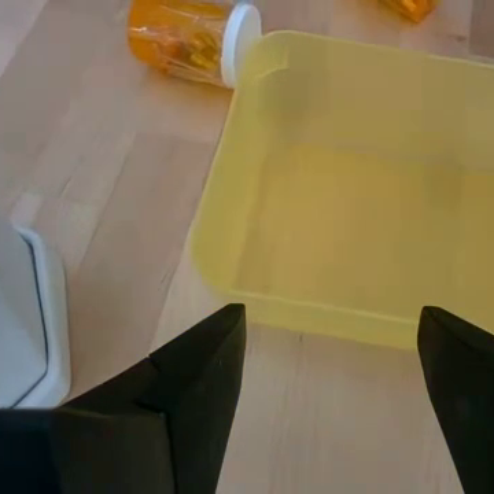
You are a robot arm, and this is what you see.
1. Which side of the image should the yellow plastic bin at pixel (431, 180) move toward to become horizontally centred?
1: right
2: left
2: left
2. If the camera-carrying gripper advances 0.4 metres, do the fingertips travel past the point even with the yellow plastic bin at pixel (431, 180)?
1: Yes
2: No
1: Yes
